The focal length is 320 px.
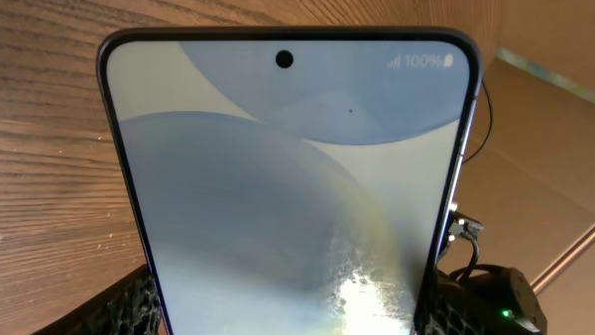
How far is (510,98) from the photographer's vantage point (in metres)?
0.881

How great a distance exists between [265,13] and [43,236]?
0.196 metres

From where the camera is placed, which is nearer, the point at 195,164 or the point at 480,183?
the point at 195,164

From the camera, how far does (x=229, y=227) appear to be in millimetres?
81

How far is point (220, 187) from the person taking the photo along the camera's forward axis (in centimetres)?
7.6

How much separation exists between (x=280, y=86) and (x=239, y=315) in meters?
0.068

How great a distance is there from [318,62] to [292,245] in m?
0.045

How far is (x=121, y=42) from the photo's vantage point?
6.3 centimetres

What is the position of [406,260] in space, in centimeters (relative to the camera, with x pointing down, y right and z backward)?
(2.4, 2.8, -8.3)

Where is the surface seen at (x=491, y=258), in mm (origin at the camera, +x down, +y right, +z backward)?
(254, 542, -893)

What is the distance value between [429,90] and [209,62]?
4.4 cm

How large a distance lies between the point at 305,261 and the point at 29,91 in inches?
5.78

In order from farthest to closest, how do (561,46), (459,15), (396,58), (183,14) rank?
(561,46) → (459,15) → (183,14) → (396,58)

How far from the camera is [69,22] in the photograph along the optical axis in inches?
5.41

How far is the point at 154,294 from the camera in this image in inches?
3.32

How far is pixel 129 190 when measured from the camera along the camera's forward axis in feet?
0.251

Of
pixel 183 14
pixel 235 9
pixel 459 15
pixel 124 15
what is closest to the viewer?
pixel 124 15

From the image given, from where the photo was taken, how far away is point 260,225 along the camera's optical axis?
80mm

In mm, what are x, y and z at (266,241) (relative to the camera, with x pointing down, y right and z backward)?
(19, -8, -82)

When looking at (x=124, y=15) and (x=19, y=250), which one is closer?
(x=124, y=15)

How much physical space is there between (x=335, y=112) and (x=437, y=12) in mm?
431

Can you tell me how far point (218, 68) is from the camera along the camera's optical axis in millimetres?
64

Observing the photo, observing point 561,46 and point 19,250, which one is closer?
point 19,250
